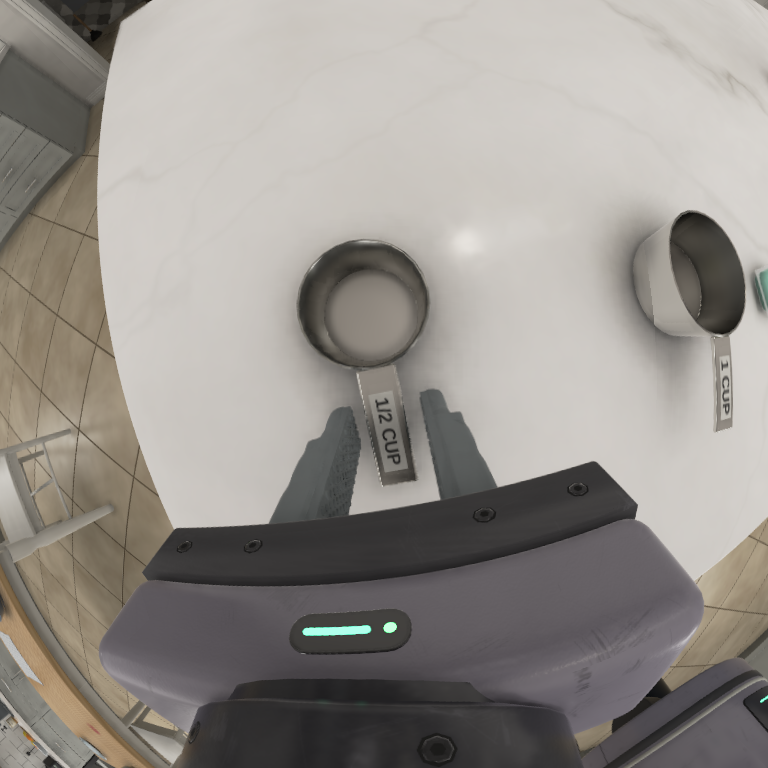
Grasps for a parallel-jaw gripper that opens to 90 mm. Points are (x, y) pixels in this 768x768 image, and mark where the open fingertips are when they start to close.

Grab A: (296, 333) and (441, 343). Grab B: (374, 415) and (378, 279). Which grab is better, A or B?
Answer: A

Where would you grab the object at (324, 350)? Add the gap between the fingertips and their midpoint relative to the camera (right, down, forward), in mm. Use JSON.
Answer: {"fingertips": [[311, 361], [444, 332]], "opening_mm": 80, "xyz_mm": [-4, -22, 199]}

